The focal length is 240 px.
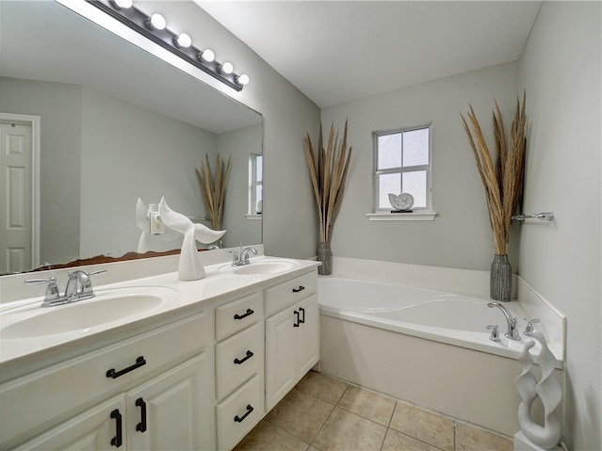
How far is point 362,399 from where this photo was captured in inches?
62.8

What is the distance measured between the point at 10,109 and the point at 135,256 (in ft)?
2.33

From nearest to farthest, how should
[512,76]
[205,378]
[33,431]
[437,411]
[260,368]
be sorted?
[33,431] → [205,378] → [260,368] → [437,411] → [512,76]

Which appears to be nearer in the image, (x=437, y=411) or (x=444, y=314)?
(x=437, y=411)

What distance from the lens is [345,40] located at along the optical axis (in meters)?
1.81

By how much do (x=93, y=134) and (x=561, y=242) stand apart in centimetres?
225

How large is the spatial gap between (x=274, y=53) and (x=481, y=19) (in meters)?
1.44

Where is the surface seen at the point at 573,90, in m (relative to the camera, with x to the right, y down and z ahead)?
(1.21, -0.60, 1.08)

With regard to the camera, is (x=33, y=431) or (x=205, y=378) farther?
(x=205, y=378)

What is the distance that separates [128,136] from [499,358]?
2284mm

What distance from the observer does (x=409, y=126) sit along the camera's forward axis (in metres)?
2.39

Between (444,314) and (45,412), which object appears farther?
(444,314)

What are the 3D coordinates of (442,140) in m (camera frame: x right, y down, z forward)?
(1.31, -0.79, 2.25)

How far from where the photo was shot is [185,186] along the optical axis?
4.89ft

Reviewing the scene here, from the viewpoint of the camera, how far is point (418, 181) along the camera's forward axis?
2.44m

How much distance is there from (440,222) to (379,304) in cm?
97

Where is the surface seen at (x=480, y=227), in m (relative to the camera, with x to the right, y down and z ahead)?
(1.56, 0.02, 2.11)

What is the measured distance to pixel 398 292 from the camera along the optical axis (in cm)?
231

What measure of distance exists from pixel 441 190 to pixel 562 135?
1102mm

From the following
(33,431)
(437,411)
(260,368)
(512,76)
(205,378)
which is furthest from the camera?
(512,76)

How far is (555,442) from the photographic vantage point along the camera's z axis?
1.01m

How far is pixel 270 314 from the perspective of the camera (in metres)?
1.30

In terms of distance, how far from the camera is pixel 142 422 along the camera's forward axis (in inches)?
29.8
